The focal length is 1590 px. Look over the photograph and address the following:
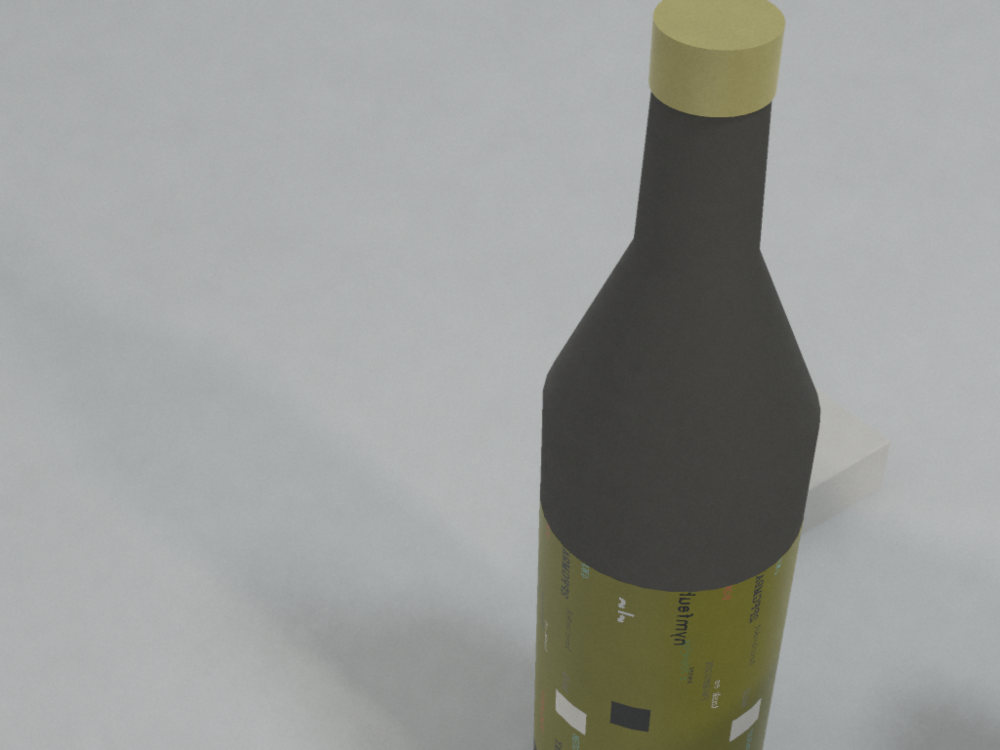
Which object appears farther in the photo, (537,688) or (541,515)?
(537,688)

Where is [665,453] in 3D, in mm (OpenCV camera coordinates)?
(42, 20, 404)

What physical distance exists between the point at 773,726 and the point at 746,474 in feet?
0.67

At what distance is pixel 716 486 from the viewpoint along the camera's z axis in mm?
406

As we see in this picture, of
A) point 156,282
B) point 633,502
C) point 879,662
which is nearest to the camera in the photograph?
point 633,502

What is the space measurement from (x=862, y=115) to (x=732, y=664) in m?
0.53

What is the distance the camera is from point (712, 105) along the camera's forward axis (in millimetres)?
359

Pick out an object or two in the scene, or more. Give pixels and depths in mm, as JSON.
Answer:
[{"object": "bottle", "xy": [678, 428], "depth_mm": 401}]

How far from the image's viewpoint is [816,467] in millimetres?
645

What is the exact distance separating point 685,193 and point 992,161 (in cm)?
55.1

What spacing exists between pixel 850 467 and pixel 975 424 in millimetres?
92

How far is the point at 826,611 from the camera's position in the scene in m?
0.62

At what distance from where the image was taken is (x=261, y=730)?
1.896 feet

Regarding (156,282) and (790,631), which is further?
(156,282)

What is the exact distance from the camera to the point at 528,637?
2.008 ft

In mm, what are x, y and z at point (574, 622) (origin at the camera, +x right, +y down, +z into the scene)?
(21, 71, 456)

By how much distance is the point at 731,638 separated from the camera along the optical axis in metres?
0.45

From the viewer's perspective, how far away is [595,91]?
3.049 ft
